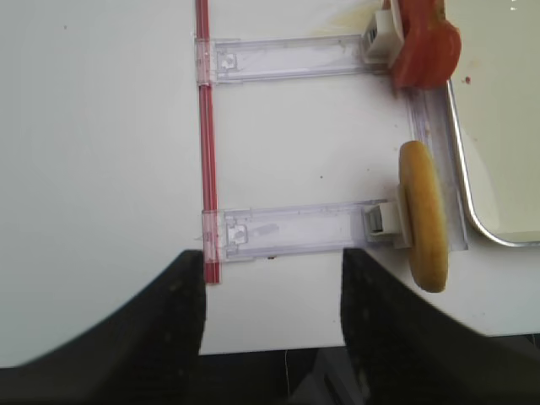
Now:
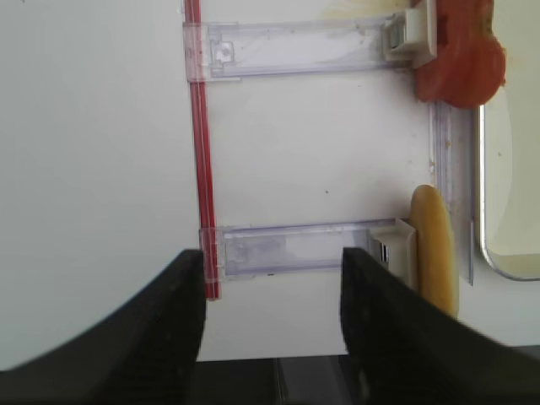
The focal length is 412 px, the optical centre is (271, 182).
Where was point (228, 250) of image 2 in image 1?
[229, 231]
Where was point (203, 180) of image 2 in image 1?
[208, 168]
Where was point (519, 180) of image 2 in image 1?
[497, 162]
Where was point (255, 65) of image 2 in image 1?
[254, 71]
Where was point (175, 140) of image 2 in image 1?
[184, 133]
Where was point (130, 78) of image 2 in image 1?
[147, 83]
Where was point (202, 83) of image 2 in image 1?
[209, 87]
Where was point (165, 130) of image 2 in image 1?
[175, 124]
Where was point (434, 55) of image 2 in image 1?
[401, 40]
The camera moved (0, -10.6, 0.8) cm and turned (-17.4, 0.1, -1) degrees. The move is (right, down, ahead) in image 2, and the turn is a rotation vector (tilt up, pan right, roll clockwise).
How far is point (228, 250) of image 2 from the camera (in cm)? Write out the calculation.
In image 1: (229, 231)
Lens distortion: small
Corrected for the turn = (229, 231) rotated by (17.4, -0.1, 1) degrees = (228, 104)
Disparity in y = 104 - 250 = -146 px
Pixels from centre = 104 - 182 = -78 px
Depth = (focal length * move down - pixels from centre * move ahead) / disparity = (412 * (-10.6) - (-78) * 0.8) / (-146) = (-4367.2 - (-62.4)) / (-146) = -4304.8 / (-146) = 29.5 cm
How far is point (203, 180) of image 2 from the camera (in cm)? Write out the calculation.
In image 1: (208, 168)
Lens distortion: small
Corrected for the turn = (208, 168) rotated by (17.4, -0.1, 1) degrees = (205, 36)
Disparity in y = 36 - 180 = -144 px
Pixels from centre = 36 - 182 = -146 px
Depth = (focal length * move down - pixels from centre * move ahead) / disparity = (412 * (-10.6) - (-146) * 0.8) / (-144) = (-4367.2 - (-116.8)) / (-144) = -4250.4 / (-144) = 29.5 cm
